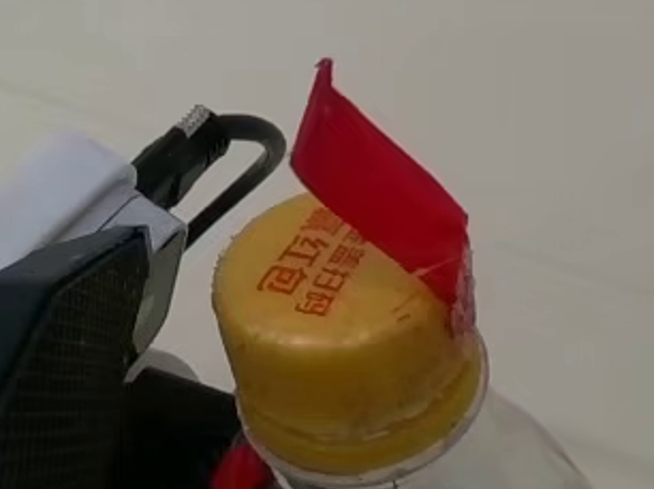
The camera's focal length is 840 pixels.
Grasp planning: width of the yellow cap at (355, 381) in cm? approximately 3.3 cm
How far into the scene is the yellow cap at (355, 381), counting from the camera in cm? approximately 9.0 cm
